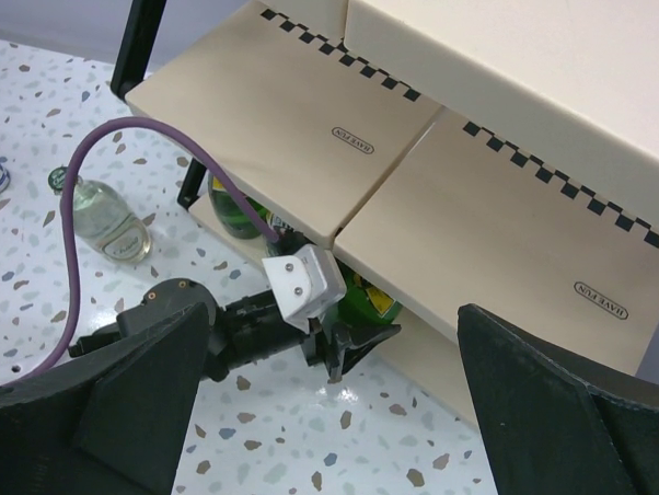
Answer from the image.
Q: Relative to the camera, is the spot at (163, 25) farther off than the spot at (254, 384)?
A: yes
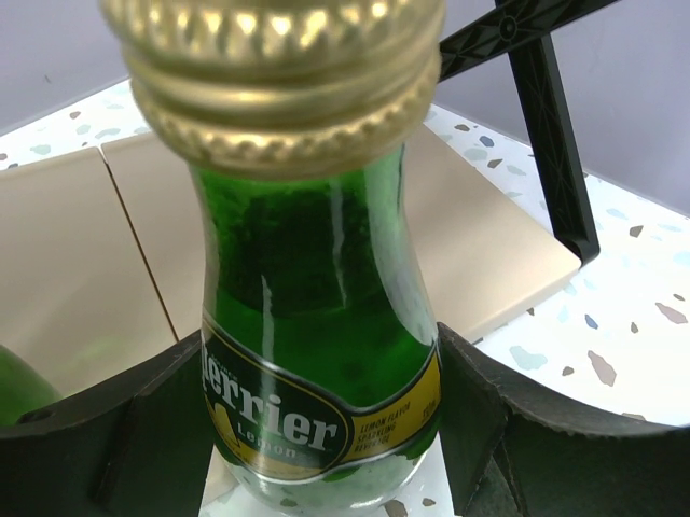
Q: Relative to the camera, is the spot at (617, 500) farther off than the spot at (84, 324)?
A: no
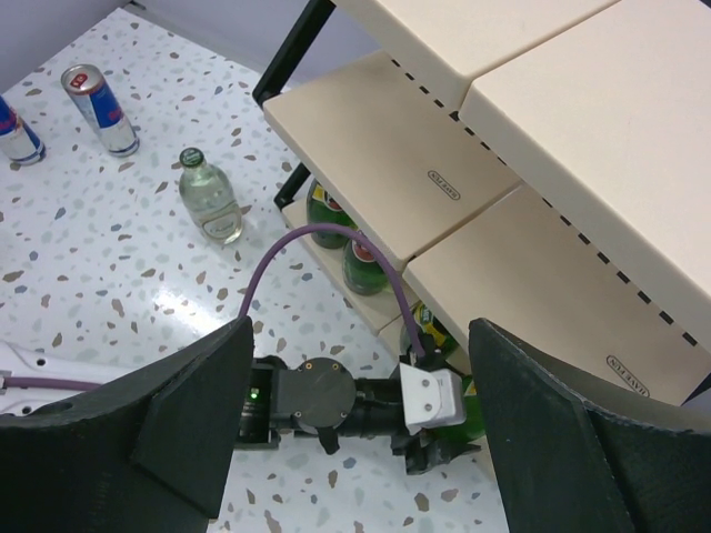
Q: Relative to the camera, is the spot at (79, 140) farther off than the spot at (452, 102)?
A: yes
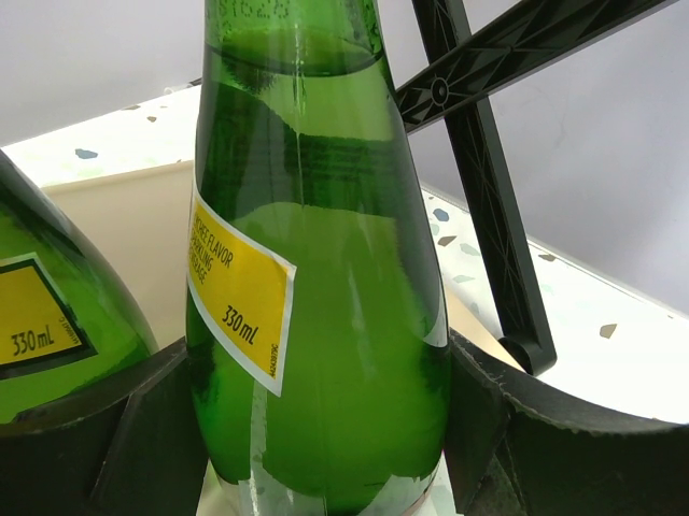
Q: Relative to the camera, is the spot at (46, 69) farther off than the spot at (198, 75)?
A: no
